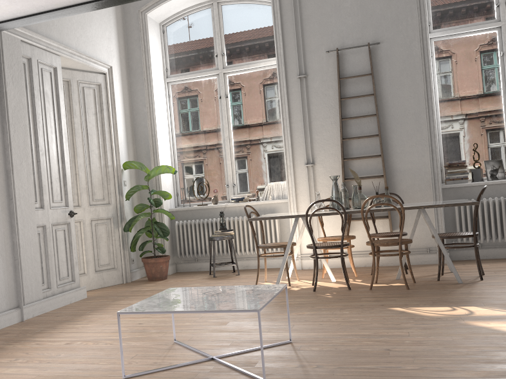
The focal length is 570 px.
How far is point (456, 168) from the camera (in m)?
7.16
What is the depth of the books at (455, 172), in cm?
717.4
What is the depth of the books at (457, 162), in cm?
718.5
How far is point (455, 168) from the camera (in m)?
7.17
